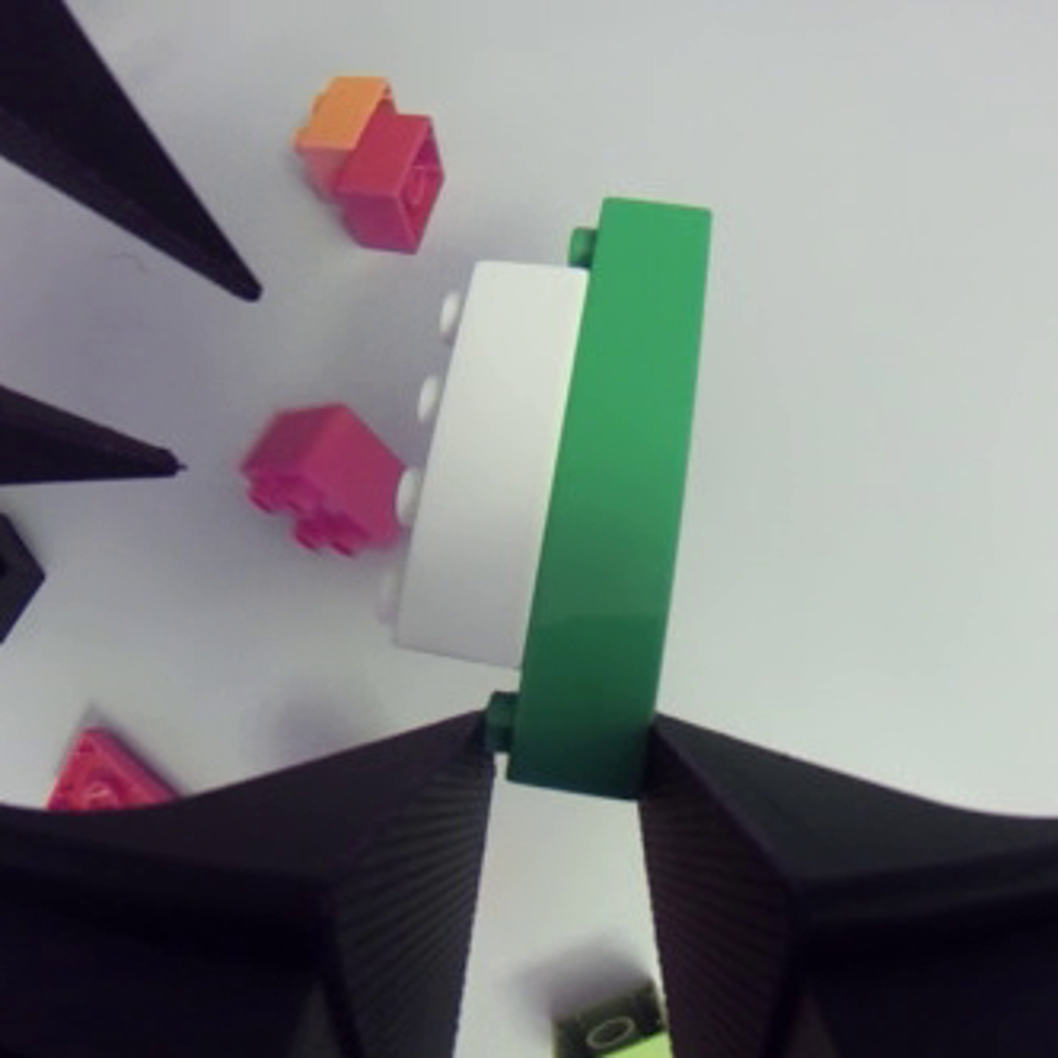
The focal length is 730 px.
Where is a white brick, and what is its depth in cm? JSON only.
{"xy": [492, 450], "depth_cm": 12.1}
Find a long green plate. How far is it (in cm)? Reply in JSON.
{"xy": [619, 479], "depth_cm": 11.9}
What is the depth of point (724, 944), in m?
0.063
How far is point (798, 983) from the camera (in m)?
0.045
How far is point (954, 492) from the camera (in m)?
0.198
